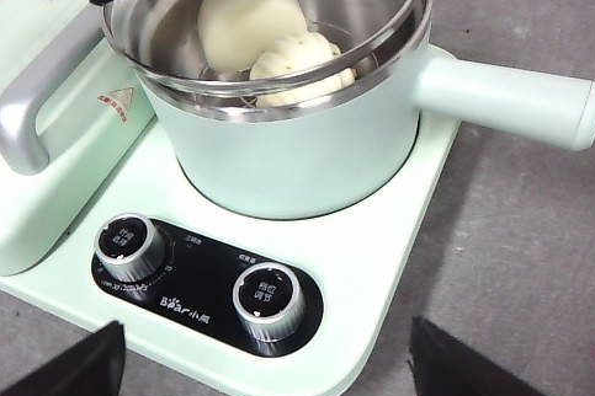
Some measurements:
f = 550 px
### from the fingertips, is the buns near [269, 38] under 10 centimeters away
no

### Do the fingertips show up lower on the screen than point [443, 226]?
yes

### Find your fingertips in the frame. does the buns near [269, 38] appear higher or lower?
higher

